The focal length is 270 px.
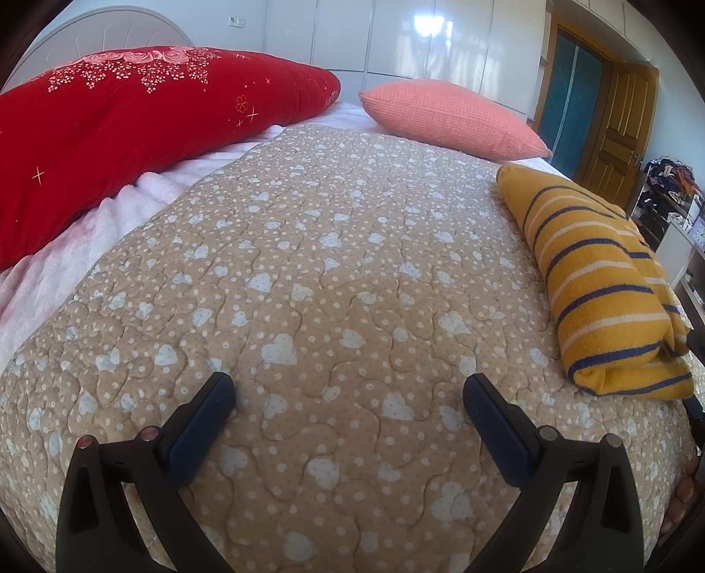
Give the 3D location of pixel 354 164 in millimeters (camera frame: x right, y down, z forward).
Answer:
(7, -170, 325)

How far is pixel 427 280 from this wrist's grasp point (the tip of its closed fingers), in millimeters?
76

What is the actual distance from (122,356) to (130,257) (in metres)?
0.096

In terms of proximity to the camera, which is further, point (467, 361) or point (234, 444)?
point (467, 361)

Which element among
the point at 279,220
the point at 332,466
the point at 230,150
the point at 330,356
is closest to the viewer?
the point at 332,466

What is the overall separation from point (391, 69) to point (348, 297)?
2.080 m

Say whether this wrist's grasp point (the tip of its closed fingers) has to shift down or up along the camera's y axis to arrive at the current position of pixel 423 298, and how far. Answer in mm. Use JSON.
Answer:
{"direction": "up", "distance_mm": 33}

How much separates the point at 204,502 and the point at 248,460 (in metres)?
0.026

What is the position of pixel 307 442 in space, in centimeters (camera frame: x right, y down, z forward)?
(-1.6, 5.7, 9.3)

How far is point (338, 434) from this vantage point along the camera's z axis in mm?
97

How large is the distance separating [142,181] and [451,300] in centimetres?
37.5

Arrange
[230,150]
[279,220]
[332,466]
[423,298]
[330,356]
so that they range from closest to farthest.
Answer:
[332,466] → [330,356] → [423,298] → [279,220] → [230,150]

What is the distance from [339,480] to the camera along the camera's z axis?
0.083m

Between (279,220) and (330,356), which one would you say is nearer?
(330,356)

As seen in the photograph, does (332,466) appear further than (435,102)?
No

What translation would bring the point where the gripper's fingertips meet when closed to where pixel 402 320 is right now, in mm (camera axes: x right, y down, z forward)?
(29, -21, 12)

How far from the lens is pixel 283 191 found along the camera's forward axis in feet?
0.795

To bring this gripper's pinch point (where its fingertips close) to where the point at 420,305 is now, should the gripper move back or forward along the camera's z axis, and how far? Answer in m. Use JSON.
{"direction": "forward", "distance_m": 0.021}

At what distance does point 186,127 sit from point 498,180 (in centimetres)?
42.9

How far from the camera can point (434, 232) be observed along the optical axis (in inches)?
8.43

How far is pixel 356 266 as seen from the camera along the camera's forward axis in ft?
0.565

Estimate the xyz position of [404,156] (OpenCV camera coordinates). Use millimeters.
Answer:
(84, -212, 369)

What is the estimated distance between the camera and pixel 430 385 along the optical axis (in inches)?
4.53

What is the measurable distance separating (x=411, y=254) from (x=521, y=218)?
0.138m

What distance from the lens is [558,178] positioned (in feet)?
0.627

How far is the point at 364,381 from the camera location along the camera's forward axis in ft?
0.378

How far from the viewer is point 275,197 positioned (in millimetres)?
232
